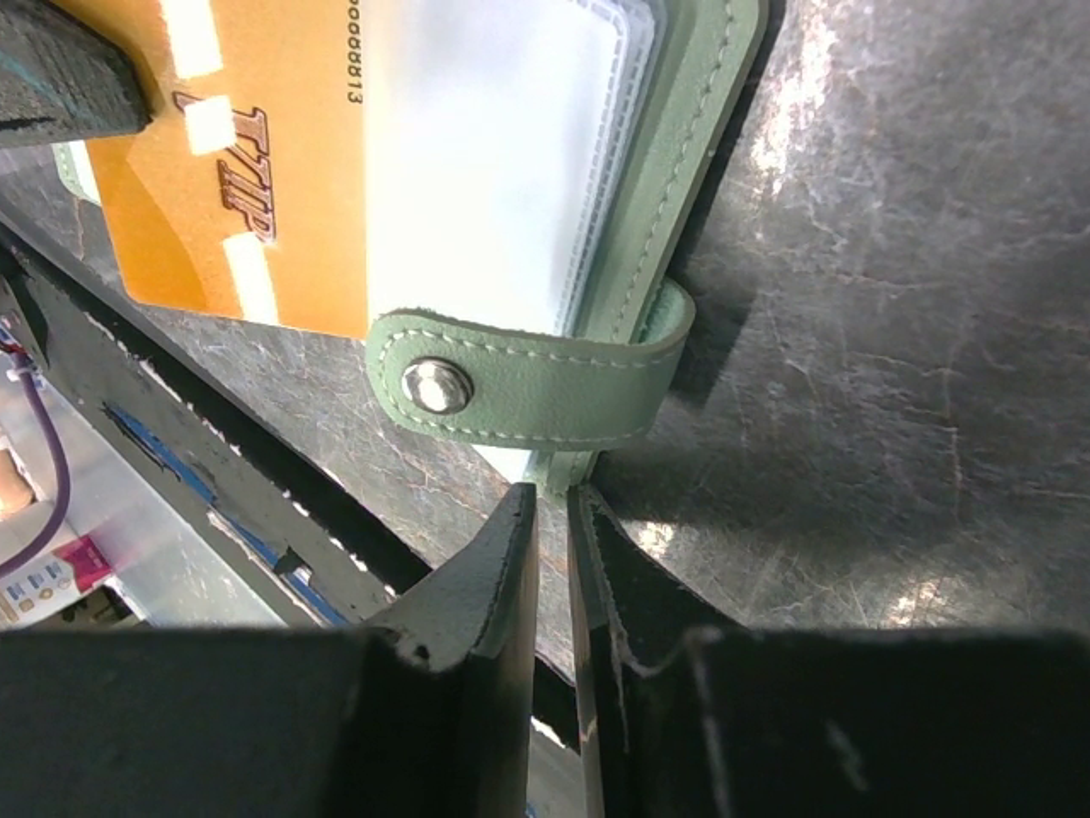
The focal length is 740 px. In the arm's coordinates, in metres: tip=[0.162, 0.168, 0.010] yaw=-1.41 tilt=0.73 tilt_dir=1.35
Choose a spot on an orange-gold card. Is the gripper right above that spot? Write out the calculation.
Orange-gold card: pixel (230, 188)
Going straight down, the gripper lands at: (569, 484)
Error right in the image ≈ -0.061 m
Error up in the image ≈ 0.055 m
Image right, in the arm's axes = (cos(yaw), sin(yaw)) = (cos(-1.41), sin(-1.41)) = (0.160, -0.987)
Image up, in the arm's axes = (-sin(yaw), cos(yaw)) = (0.987, 0.160)
Move = error right × image right + error up × image up = -0.061 × (0.160, -0.987) + 0.055 × (0.987, 0.160) = (0.045, 0.069) m
New position = tip + move = (0.162, 0.168) + (0.045, 0.069) = (0.207, 0.237) m
Length of the move = √(0.045² + 0.069²) = 0.082 m
Lined up (within 0.02 m)? 0.082 ≥ 0.02, so no
